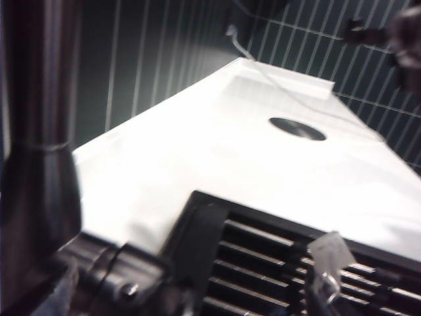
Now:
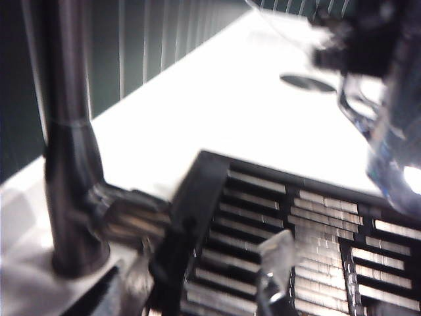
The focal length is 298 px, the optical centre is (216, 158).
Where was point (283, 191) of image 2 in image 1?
[290, 244]
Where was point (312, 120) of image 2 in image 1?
[308, 165]
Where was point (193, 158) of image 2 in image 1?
[186, 200]
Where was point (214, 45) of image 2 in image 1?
[204, 87]
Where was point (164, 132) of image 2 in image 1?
[152, 171]
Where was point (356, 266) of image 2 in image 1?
out of view
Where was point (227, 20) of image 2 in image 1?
[217, 65]
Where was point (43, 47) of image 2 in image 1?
[17, 34]
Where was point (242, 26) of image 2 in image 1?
[229, 73]
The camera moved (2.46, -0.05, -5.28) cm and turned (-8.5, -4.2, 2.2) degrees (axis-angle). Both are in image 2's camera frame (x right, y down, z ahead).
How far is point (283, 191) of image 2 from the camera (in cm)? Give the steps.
Same point in image 1: (290, 244)
Lens distortion: small
Without the rotation = (290, 244) rotated by (8.5, 4.2, -2.2) degrees = (313, 196)
Disparity in x = 313 − 283 = 30 px
Pixels from centre = 313 − 216 = 97 px
Depth = (focal length × move right − pixels from centre × move ahead) / disparity = (298 × 2.46 − 97 × (-5.28)) / 30 = (733.08 − (-512.16)) / 30 = 1245.24 / 30 = 41.5 cm
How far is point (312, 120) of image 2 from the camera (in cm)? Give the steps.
Same point in image 1: (308, 165)
Lens distortion: small
Without the rotation = (308, 165) rotated by (8.5, 4.2, -2.2) degrees = (333, 116)
Disparity in x = 333 − 312 = 21 px
Pixels from centre = 333 − 216 = 117 px
Depth = (focal length × move right − pixels from centre × move ahead) / disparity = (298 × 2.46 − 117 × (-5.28)) / 21 = (733.08 − (-617.76)) / 21 = 1350.84 / 21 = 64.3 cm
